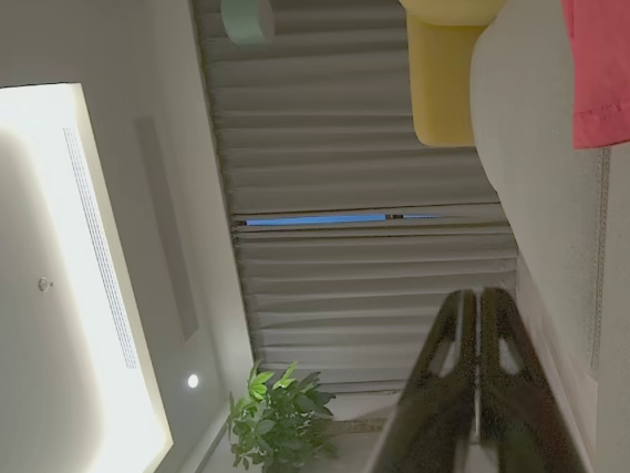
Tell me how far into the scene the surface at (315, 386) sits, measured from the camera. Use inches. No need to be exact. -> roughly 144 in
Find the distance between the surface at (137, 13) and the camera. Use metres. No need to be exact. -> roughly 3.65 m
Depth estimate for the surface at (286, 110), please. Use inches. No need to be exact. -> roughly 151 in
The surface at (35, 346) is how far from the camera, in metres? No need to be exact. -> roughly 3.05 m
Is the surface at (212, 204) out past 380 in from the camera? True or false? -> false
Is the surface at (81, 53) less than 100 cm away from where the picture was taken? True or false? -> false
